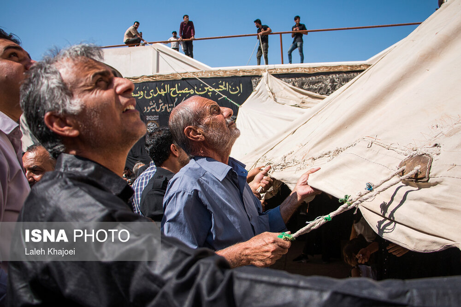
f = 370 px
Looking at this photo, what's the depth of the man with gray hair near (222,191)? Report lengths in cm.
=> Maybe 195.4 cm.
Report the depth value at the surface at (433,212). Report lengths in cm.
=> About 165.1 cm.
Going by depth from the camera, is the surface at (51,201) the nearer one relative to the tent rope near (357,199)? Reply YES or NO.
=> YES
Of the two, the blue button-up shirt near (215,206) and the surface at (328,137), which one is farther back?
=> My answer is the surface at (328,137).
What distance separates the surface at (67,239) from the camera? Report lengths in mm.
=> It's about 1030 mm away.
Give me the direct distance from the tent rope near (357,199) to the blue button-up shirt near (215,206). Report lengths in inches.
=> roughly 28.1 in
